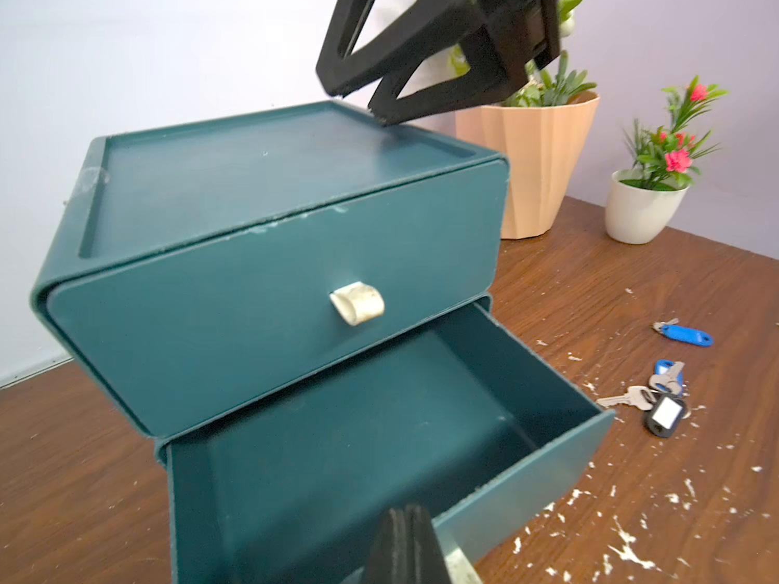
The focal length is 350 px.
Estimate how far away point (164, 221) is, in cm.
13.4
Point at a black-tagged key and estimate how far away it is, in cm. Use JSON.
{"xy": [664, 415], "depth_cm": 31.2}
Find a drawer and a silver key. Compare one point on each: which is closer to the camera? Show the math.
Drawer: at (196, 327), depth ≈ 13.0 cm
Silver key: at (639, 396), depth ≈ 33.3 cm
Depths: 13.0 < 33.3
Answer: drawer
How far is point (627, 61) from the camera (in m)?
0.56
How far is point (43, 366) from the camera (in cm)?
40.2
